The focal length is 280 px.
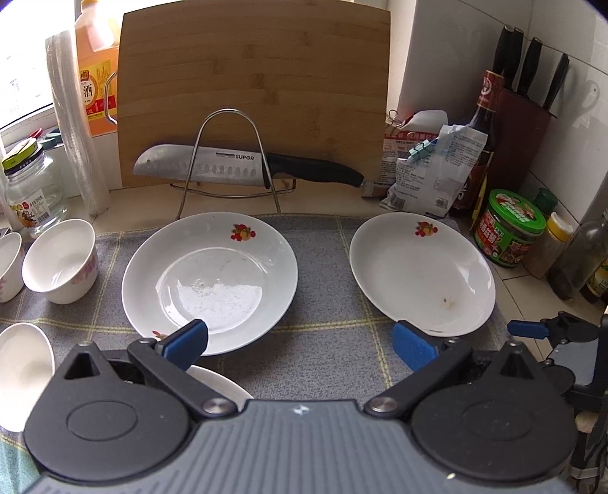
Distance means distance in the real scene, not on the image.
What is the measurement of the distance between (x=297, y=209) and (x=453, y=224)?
228 mm

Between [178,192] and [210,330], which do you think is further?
[178,192]

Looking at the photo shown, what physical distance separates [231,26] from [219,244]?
0.27m

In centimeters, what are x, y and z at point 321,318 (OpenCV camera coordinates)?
(2.1, 6.3, 27.6)

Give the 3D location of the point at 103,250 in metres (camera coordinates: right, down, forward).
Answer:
(-0.260, -0.005, 0.311)

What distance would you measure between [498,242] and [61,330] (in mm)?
569

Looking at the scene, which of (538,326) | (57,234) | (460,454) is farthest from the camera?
(57,234)

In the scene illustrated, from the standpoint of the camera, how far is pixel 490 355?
0.08 meters

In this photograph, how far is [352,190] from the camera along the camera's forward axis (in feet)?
1.45

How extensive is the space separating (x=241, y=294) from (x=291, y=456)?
246 millimetres

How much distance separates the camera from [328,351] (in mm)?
251

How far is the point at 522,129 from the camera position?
30.7 cm

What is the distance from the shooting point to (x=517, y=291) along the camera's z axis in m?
0.32

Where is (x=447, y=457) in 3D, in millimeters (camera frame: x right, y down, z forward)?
(28, 38, 38)

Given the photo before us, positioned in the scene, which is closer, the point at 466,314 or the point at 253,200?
the point at 466,314

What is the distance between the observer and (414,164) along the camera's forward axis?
1.194ft

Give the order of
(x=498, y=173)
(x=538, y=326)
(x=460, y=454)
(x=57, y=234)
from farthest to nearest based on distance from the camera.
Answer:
(x=498, y=173), (x=57, y=234), (x=538, y=326), (x=460, y=454)

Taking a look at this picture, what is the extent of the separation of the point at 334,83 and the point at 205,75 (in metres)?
0.16

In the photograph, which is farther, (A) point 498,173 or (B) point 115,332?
(A) point 498,173

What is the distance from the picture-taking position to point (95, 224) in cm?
35.5

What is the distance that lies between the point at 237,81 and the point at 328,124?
0.411ft

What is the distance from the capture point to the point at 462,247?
0.33 metres

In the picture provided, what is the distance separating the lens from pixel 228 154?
31.9 centimetres
